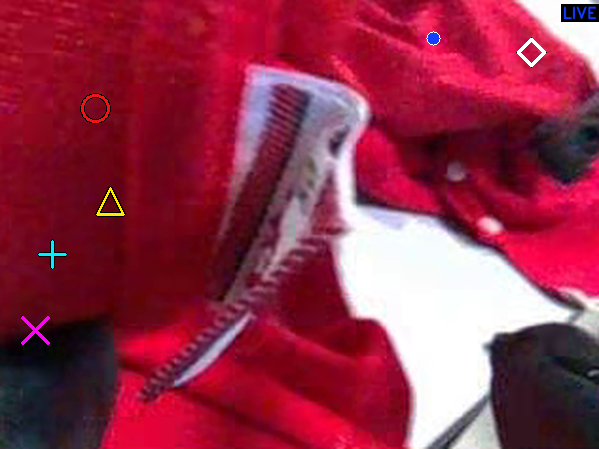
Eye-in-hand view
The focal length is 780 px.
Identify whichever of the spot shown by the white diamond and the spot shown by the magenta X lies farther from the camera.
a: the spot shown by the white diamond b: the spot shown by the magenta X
a
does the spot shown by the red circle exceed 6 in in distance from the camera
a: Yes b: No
b
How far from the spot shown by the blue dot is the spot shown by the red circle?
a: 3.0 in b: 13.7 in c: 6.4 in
b
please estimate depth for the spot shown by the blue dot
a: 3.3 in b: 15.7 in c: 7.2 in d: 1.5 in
b
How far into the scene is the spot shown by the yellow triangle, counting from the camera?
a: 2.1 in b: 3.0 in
b
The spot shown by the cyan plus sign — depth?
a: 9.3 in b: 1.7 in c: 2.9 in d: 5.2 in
c
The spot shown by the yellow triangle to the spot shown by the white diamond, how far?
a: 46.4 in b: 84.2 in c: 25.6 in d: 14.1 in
d
